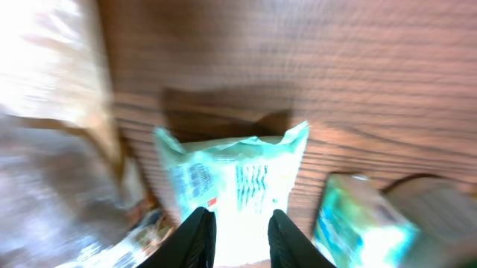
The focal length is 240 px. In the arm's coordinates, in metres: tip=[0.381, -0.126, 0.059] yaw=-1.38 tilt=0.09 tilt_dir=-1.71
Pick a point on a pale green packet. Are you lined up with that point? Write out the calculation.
Pale green packet: at (232, 174)
Where the gripper would land: (231, 170)
Gap right in the picture ≈ 0.000 m
Gap up in the picture ≈ -0.003 m
Picture right, in the arm's axes = (cos(yaw), sin(yaw)) = (cos(-1.38), sin(-1.38)) = (0.190, -0.982)
Picture up, in the arm's axes = (-sin(yaw), cos(yaw)) = (0.982, 0.190)
Move = gap right × picture right + gap up × picture up = 0.000 × (0.190, -0.982) + (-0.003) × (0.982, 0.190) = (-0.003, -0.001) m
New position = tip + move = (0.381, -0.126) + (-0.003, -0.001) = (0.378, -0.127) m
Length of the move = √((-0.003)² + (-0.001)²) = 0.003 m
Lined up (within 0.02 m)? 0.003 < 0.02, so yes
